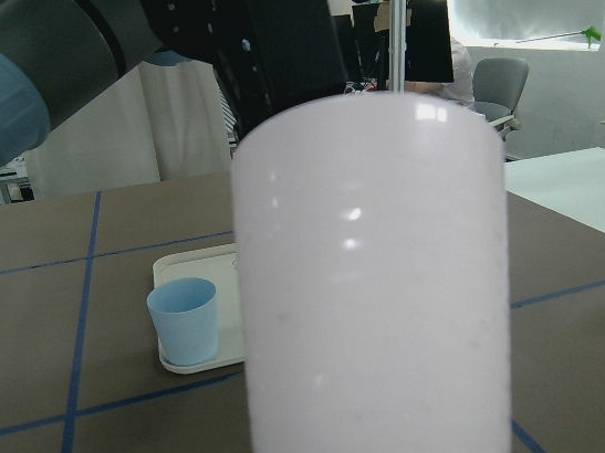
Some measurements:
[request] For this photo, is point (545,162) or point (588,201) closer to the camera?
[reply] Point (588,201) is nearer the lens.
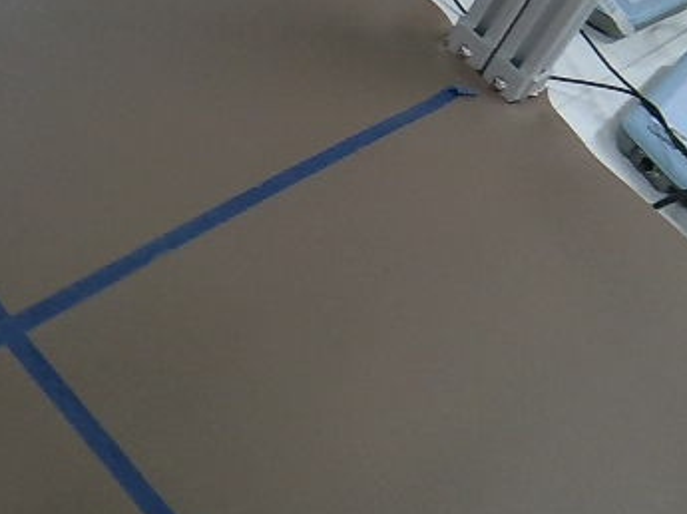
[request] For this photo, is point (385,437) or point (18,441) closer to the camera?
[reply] Point (18,441) is nearer the lens.
